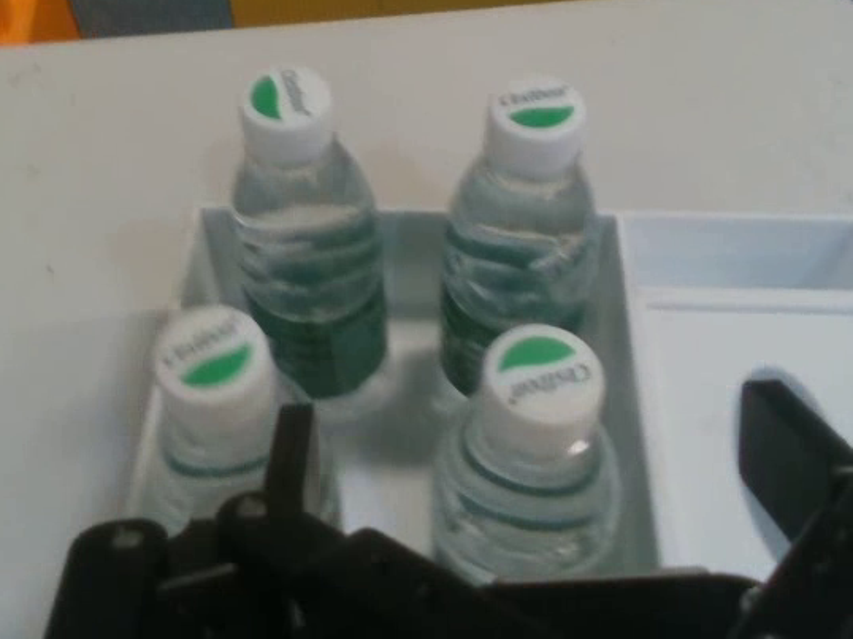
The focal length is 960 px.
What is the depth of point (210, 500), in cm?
29.1
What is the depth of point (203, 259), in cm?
45.4
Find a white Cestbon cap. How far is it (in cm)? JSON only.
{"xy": [544, 384], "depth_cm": 26.5}
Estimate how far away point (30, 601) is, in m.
0.417
